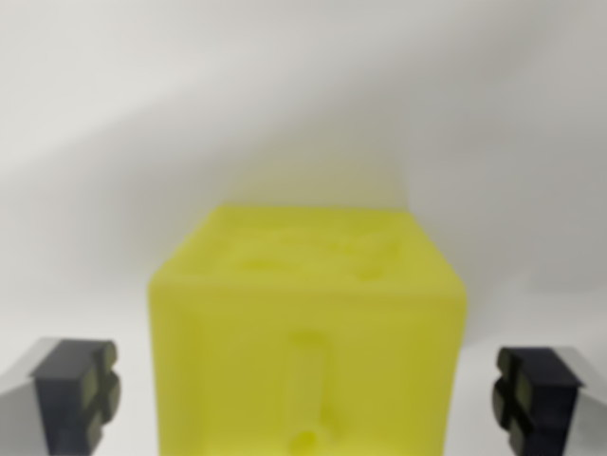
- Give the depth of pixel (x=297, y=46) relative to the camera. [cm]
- 12.1 cm
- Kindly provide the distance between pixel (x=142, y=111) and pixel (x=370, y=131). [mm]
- 60 mm
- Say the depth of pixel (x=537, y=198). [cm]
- 13.2 cm
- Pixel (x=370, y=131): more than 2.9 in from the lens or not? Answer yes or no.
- yes
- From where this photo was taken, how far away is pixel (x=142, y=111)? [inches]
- 5.0 in
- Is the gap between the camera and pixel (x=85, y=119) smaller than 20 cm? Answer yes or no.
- yes
